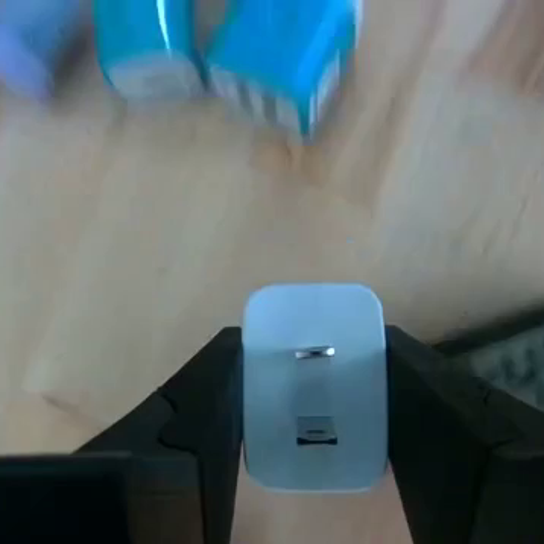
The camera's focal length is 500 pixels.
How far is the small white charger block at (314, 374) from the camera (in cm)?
9.4
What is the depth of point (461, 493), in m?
0.067
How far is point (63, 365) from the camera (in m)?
0.163
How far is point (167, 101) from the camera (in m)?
0.163
